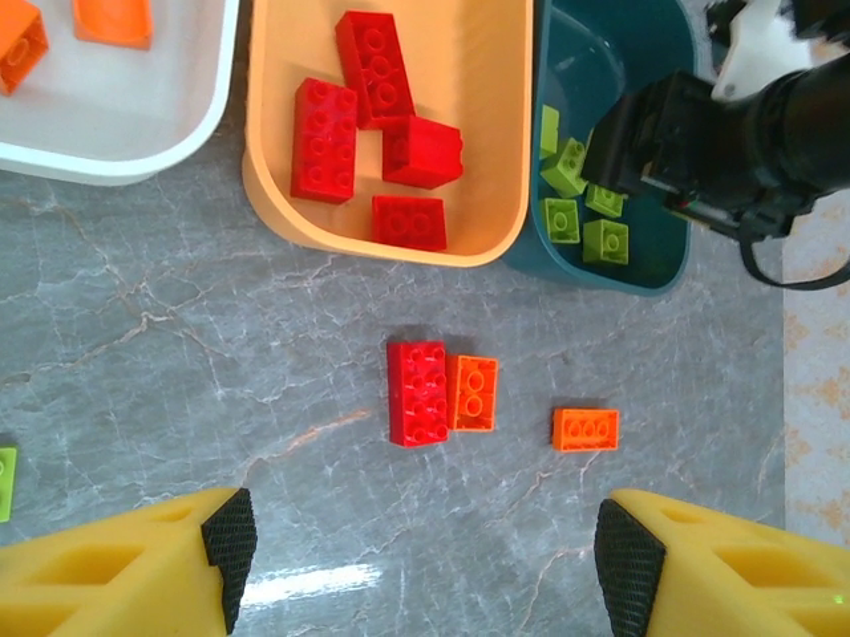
As seen in the picture, which way should the gripper move horizontally to close the gap between itself and the small orange brick at pixel <474, 392>?

right

Would moving the gripper ahead by 17 inches carry its fingertips past the small orange brick at pixel <474, 392>? True or false?

true

